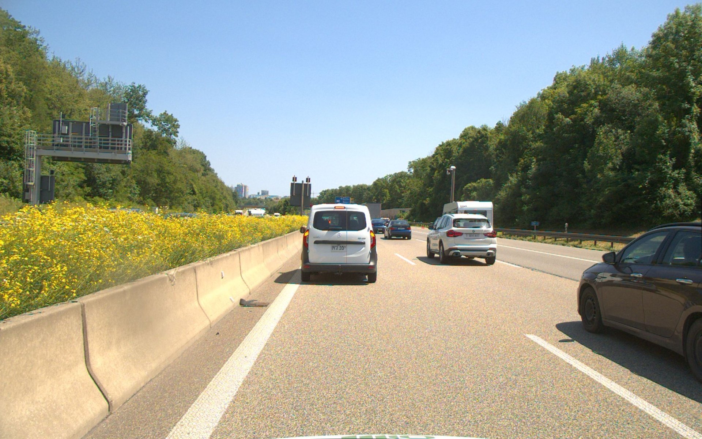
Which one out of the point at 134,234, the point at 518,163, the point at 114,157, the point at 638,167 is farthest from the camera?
the point at 518,163

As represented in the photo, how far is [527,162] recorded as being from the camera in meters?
68.9

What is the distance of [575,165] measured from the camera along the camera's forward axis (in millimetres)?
53511

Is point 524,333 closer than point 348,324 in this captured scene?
Yes

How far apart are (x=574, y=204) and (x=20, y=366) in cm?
5543

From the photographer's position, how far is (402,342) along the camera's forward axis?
7202 millimetres

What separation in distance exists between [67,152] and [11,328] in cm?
5312

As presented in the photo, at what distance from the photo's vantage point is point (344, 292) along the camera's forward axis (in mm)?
12135

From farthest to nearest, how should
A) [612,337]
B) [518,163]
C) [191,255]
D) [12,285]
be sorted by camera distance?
[518,163] → [191,255] → [612,337] → [12,285]

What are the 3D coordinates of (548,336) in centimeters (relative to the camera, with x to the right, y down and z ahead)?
(251, 150, 774)

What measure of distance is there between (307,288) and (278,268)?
13.8ft

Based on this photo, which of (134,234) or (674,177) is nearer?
(134,234)

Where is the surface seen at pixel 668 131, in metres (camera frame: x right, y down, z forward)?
(25.01, -6.41, 47.27)

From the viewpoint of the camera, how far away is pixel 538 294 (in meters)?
12.1

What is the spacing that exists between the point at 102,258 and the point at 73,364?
3.92 feet

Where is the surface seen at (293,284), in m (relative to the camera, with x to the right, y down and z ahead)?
(-1.42, 1.47, 13.31)

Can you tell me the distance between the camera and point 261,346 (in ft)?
22.8

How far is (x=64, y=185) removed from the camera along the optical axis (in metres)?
68.1

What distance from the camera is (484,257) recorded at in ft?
65.6

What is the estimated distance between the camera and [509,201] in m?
70.5

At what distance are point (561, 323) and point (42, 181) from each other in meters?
53.3

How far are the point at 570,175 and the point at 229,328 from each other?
169 ft
